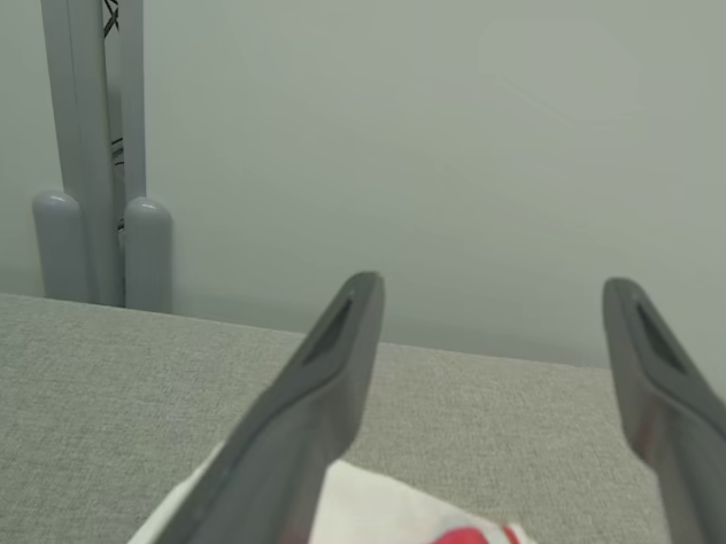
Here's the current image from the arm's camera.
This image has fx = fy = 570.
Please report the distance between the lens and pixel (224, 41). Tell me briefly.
Around 18.1in.
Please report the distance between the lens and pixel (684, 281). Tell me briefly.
Around 21.3in.
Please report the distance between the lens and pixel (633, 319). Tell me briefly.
Around 3.4in.
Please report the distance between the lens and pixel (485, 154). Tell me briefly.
Around 19.4in.
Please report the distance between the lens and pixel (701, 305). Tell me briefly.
Around 21.8in.
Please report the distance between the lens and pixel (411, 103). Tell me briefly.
Around 18.8in.
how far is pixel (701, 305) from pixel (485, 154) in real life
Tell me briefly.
Around 11.8in.
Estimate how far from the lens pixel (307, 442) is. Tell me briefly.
I'd say 3.1in.
